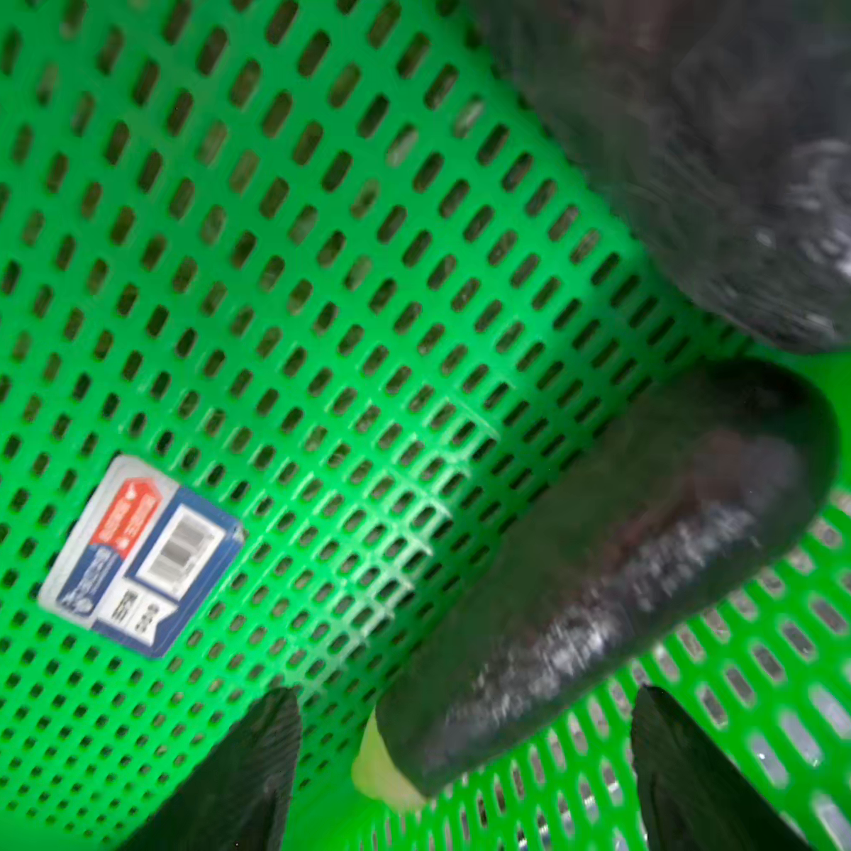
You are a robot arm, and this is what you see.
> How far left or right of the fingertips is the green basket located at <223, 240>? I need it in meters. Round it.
Left: 0.05 m
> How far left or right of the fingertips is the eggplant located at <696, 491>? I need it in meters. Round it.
Right: 0.05 m
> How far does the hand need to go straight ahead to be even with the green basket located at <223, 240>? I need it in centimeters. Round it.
5 cm
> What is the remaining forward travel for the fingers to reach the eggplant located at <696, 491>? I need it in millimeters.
26 mm
